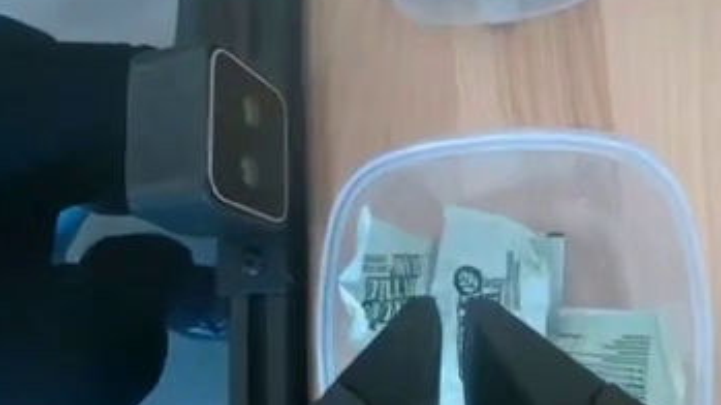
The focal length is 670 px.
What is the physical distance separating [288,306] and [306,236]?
2.3 cm

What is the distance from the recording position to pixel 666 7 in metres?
0.194

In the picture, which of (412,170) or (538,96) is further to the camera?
(538,96)

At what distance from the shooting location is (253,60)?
0.222m

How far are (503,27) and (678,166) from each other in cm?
6.7

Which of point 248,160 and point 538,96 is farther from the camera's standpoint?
point 538,96

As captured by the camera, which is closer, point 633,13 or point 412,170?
point 412,170

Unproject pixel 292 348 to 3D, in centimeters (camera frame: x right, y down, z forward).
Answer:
(-2.0, 4.3, 19.7)

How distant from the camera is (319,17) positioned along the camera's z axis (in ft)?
0.738

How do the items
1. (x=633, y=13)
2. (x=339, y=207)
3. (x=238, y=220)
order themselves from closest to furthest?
(x=339, y=207)
(x=238, y=220)
(x=633, y=13)

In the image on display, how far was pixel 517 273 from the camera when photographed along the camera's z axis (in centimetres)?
16.0

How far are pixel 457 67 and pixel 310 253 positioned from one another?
0.073 meters

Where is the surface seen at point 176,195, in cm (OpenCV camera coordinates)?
(-4.3, -0.2, 16.1)

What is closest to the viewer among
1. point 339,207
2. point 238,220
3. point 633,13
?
point 339,207

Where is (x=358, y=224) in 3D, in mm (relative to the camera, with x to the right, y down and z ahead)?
(0, 5, 144)

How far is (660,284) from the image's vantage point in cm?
17.1

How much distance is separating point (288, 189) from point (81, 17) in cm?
116.9

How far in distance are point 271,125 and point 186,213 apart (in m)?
0.040

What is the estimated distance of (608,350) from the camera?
0.527ft

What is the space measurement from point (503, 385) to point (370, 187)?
0.071 m

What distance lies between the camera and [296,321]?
20.0cm

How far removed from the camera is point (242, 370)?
19.6cm

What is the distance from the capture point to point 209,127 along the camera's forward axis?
16.3 cm
